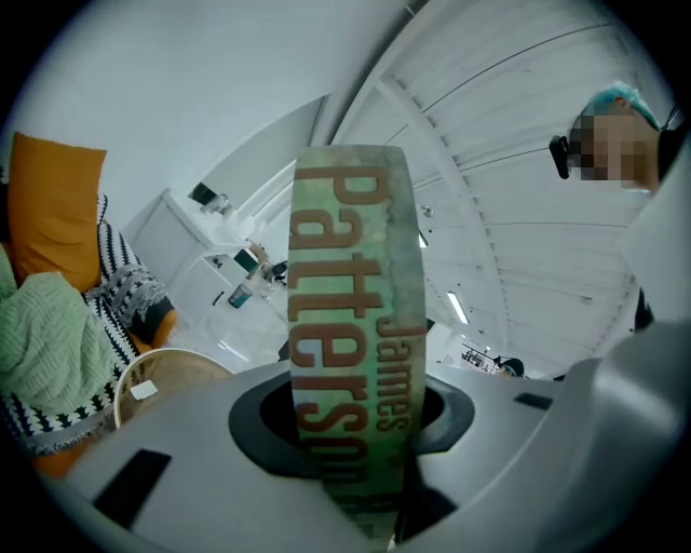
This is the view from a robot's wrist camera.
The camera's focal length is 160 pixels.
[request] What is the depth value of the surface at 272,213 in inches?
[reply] approx. 143 inches
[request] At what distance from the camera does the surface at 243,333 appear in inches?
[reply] approx. 64 inches
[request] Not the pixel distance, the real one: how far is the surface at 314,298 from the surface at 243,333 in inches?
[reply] approx. 81 inches
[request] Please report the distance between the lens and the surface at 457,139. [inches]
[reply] approx. 44 inches
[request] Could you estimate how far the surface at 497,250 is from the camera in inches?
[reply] approx. 67 inches
